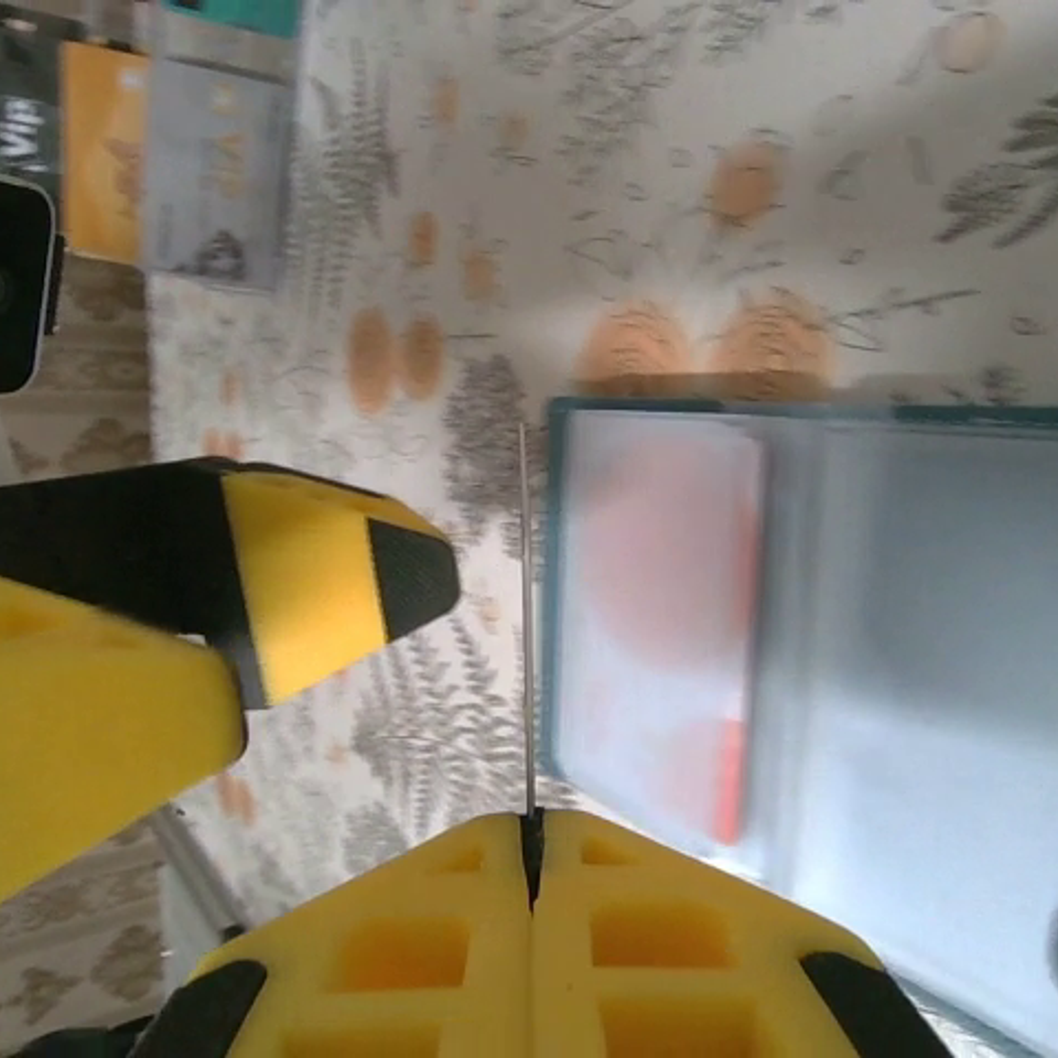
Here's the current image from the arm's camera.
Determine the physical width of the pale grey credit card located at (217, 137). It measures about 59 mm.
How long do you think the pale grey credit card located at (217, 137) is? Looks like 87 mm.
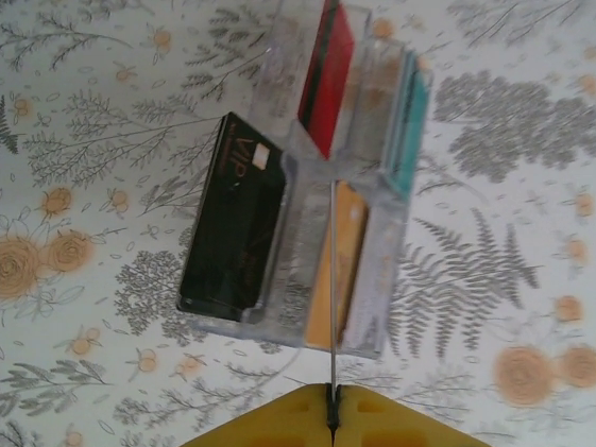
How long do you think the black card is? Looks like 91 mm.
